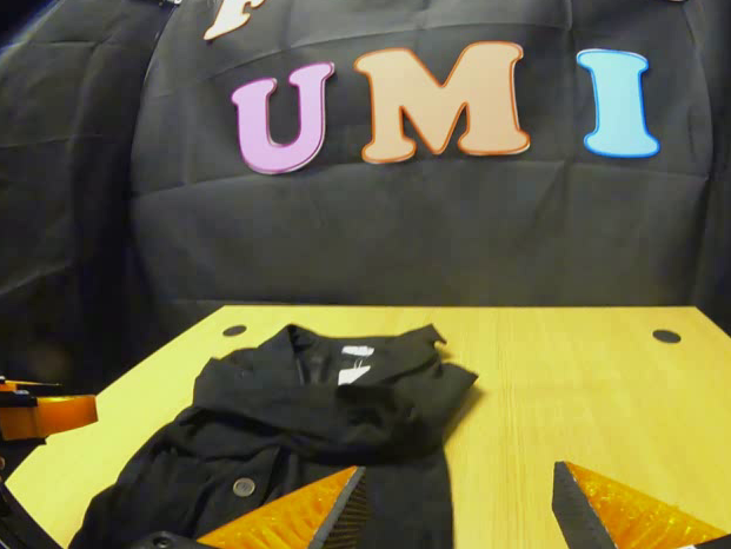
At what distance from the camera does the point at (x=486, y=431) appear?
365 mm
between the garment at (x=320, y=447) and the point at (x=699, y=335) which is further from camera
the point at (x=699, y=335)
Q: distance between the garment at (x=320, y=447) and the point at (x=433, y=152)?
689 mm
